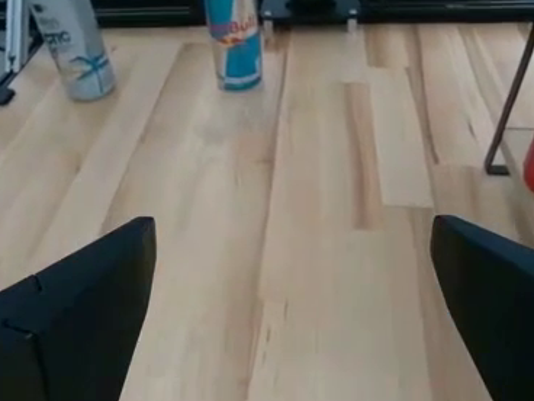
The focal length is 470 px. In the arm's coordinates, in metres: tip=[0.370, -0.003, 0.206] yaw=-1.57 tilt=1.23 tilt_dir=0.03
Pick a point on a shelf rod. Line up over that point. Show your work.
Shelf rod: pixel (523, 66)
Going straight down, the gripper lands: below the picture
Gap right in the picture ~ 0.177 m
Gap up in the picture ~ 0.231 m
Picture right, in the arm's axes = (cos(yaw), sin(yaw)) = (cos(-1.57), sin(-1.57)) = (0.001, -1.000)
Picture up, in the arm's axes = (-sin(yaw), cos(yaw)) = (1.000, 0.001)
Move = gap right * picture right + gap up * picture up = 0.177 * (0.001, -1.000) + 0.231 * (1.000, 0.001) = (0.231, -0.177) m
New position = tip + move = (0.370, -0.003) + (0.231, -0.177) = (0.601, -0.180) m
Length of the move = sqrt(0.231**2 + (-0.177)**2) = 0.291 m
Already lined up (within 0.02 m)? 0.291 >= 0.02, so no
